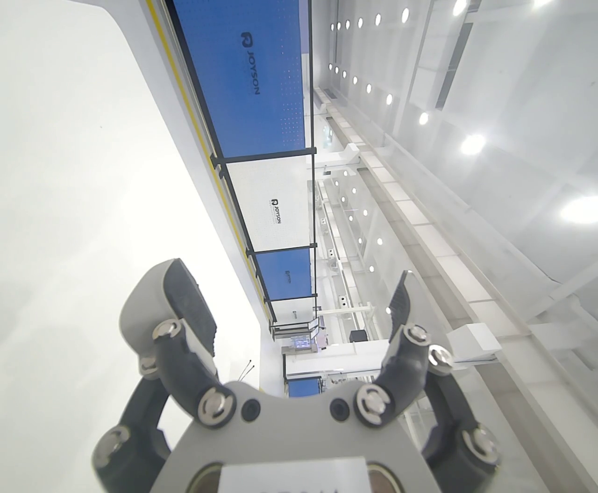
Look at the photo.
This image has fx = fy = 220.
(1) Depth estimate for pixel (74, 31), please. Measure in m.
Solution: Approx. 0.198 m
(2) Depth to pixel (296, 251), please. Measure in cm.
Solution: Approx. 282.2 cm
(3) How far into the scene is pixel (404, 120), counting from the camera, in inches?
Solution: Approx. 167.3 in
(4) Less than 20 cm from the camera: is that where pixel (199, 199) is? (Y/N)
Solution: N
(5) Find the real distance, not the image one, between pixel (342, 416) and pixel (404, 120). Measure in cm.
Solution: Approx. 555.2 cm
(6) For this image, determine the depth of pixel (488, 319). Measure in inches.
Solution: Approx. 117.8 in
